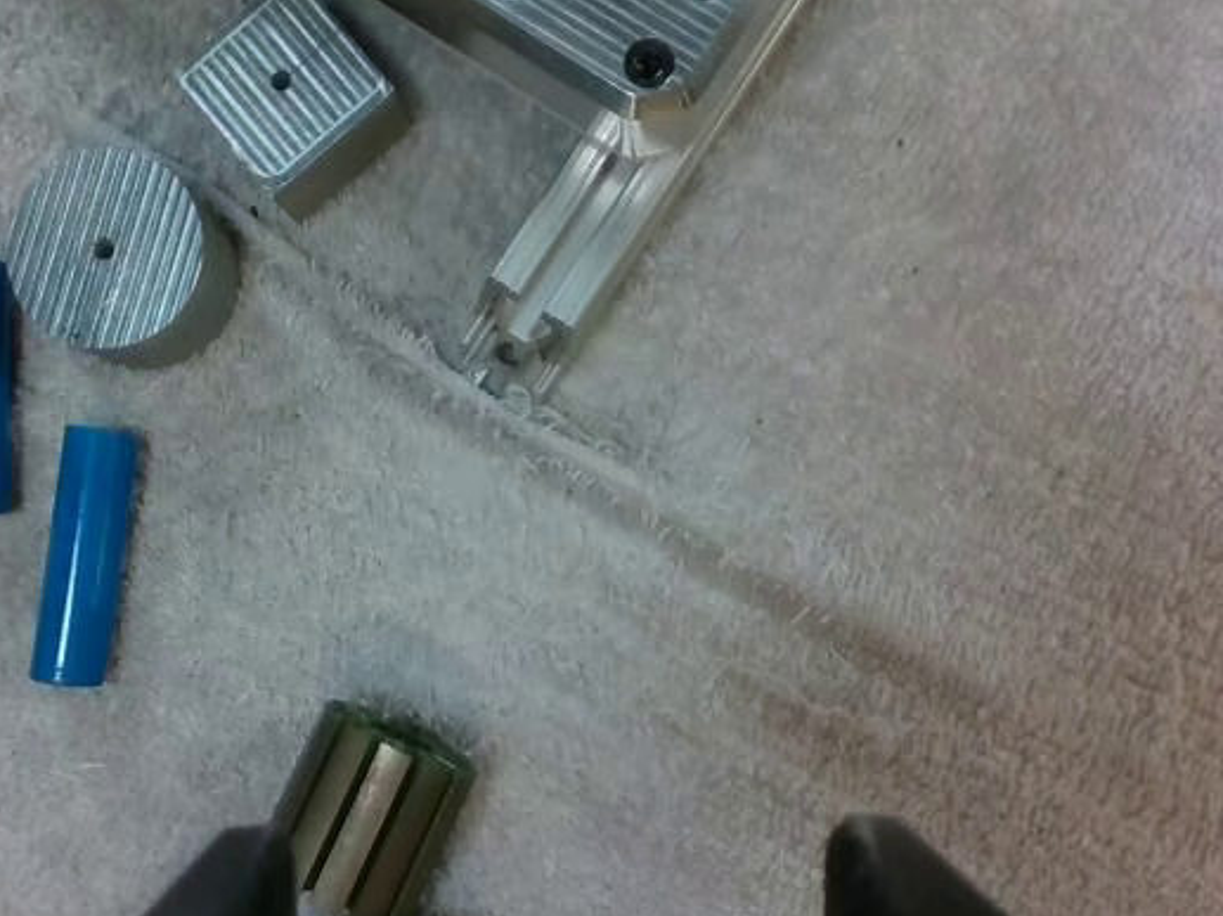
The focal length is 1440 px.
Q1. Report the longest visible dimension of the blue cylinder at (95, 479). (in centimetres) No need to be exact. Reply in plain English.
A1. The span of the blue cylinder at (95, 479) along its longest direction is 6 cm.

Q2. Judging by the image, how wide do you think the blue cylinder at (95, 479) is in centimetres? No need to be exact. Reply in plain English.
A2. The span of the blue cylinder at (95, 479) from edge to edge is 2 cm.

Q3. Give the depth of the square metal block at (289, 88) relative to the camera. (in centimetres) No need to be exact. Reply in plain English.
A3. In camera coordinates, the square metal block at (289, 88) has a depth of 34 cm.

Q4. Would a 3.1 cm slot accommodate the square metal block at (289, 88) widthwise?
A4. no

